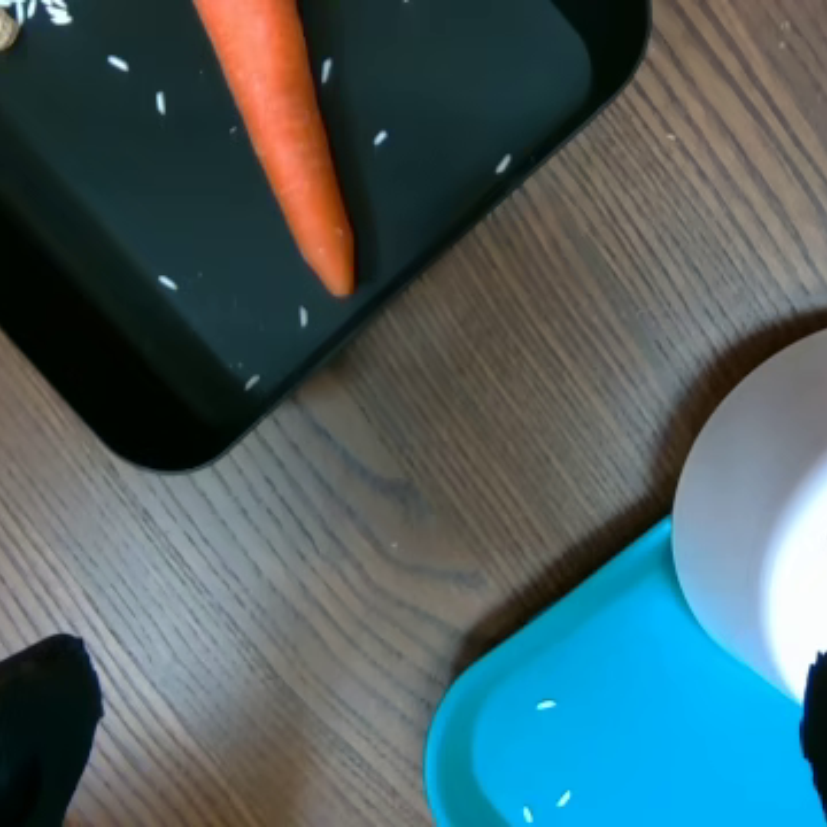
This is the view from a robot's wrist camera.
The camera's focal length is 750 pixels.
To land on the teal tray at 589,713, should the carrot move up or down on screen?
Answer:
down
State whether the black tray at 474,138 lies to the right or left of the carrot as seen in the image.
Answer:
right
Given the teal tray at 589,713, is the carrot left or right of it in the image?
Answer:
left
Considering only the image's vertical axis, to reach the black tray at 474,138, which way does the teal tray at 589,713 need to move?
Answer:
up
